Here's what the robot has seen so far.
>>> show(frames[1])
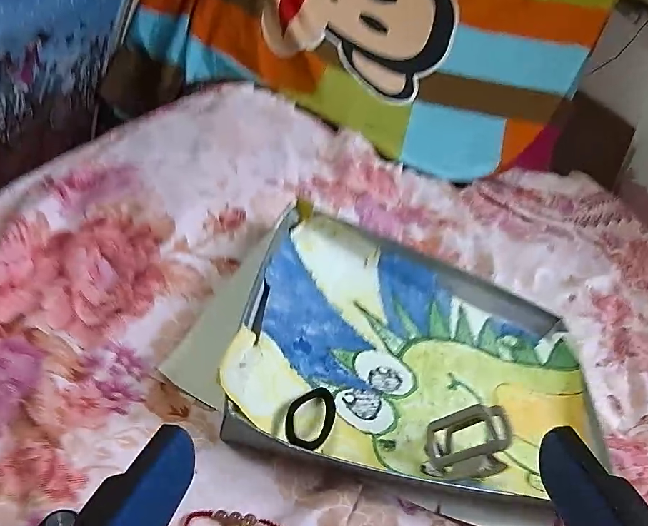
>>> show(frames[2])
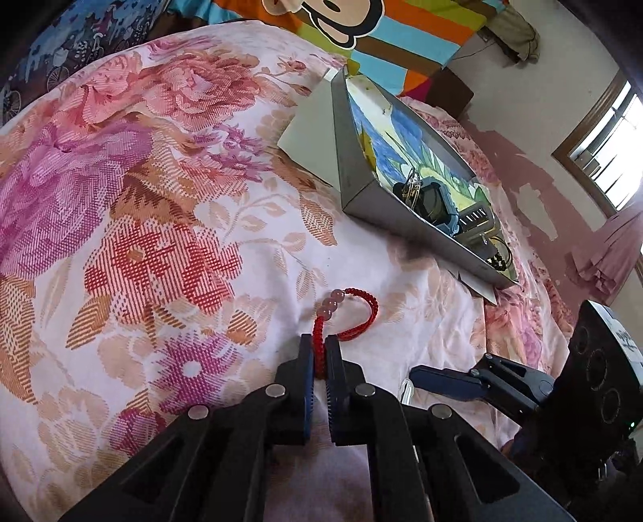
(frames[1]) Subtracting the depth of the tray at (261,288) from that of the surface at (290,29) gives 0.82 m.
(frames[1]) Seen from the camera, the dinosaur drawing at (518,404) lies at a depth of 0.39 m.
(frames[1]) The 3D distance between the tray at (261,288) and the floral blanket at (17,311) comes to 0.20 m.
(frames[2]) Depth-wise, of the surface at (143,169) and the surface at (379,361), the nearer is the surface at (143,169).
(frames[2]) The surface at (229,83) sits 0.16 m from the camera.
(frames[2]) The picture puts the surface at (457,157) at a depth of 0.37 m.
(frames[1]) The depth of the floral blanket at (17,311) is 0.28 m.
